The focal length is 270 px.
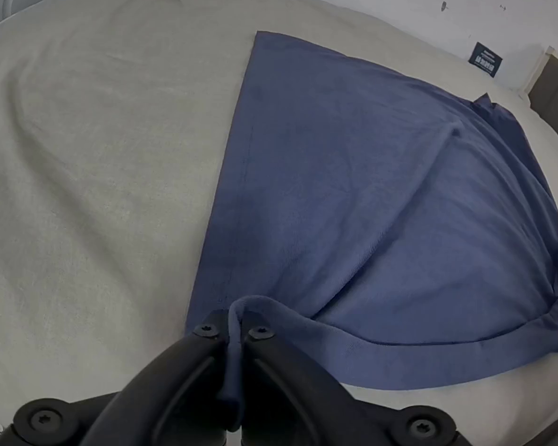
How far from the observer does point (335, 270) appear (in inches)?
6.85

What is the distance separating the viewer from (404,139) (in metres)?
0.284

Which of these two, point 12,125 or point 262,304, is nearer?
point 262,304

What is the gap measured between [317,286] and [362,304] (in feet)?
0.111

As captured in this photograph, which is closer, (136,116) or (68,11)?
(136,116)

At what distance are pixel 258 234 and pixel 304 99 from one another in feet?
0.593

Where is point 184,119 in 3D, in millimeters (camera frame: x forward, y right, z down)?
(221, -84, -94)

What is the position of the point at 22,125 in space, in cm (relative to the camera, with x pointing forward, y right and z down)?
(17.0, -25.2, -9.2)

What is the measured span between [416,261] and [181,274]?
6.76 inches

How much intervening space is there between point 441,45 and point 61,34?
4.238 ft

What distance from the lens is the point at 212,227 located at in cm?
17.3

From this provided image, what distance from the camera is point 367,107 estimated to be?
30.0 centimetres

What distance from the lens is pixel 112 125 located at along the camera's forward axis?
0.198 metres

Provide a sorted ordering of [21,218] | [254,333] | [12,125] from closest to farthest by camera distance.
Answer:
1. [254,333]
2. [21,218]
3. [12,125]

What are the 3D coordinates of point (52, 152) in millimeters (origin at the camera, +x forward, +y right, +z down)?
(167, -192, -56)

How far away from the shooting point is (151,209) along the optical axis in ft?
0.554

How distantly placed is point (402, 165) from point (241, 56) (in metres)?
0.245

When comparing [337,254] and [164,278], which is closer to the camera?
[164,278]

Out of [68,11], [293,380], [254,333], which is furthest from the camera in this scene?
[68,11]

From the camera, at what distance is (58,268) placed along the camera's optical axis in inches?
5.07

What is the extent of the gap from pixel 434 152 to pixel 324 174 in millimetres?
160

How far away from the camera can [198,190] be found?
18.7cm

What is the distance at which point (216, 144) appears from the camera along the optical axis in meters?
0.213
